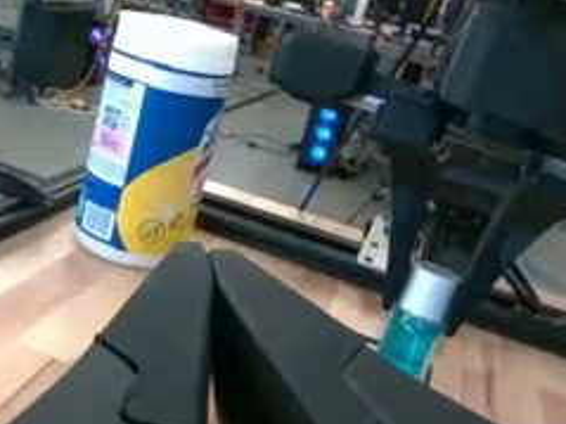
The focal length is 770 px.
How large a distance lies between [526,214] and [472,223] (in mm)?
21

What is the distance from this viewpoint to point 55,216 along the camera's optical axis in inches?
27.14

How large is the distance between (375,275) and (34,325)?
36.0cm

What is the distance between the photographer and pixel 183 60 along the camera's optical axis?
0.610m

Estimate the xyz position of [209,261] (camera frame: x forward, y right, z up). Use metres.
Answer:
(0.101, -0.010, -0.006)

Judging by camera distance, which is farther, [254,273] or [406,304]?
[406,304]

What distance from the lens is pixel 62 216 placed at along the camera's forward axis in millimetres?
695

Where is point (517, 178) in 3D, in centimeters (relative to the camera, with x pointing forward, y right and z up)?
(31.7, 8.8, 1.4)

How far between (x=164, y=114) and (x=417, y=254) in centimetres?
33.9

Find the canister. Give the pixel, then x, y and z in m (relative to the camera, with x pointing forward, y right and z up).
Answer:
[155,138], at (0.631, -0.107, 0.061)

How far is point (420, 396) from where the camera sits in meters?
0.069

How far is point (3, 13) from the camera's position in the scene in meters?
4.722

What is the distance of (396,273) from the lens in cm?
34.0

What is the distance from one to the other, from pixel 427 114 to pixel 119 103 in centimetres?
37.2

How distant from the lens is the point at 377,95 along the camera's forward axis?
339mm

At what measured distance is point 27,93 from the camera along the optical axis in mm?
4346

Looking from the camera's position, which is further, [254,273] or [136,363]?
[254,273]

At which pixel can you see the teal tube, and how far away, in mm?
(415, 332), 334 mm

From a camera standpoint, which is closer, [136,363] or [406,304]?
[136,363]
